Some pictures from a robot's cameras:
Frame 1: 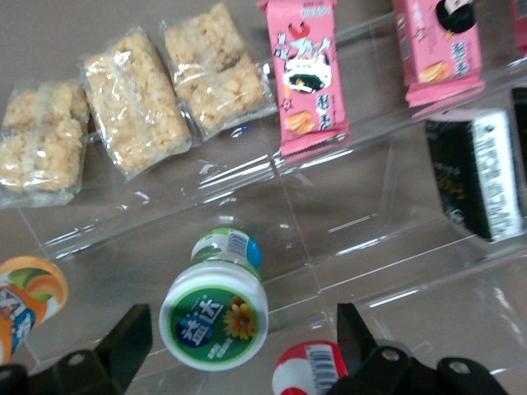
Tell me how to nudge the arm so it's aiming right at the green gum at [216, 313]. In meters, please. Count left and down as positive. 0.015, 0.004
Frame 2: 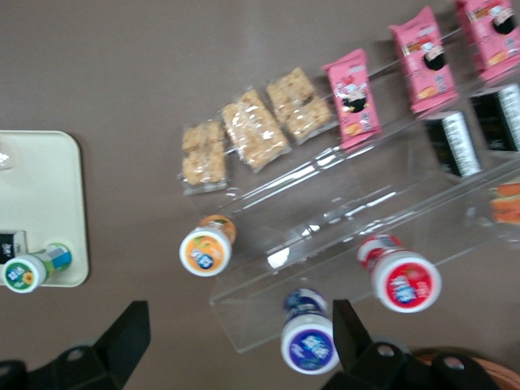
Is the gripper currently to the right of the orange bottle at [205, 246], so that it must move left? Yes.
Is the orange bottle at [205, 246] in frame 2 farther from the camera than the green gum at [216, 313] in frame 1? Yes.
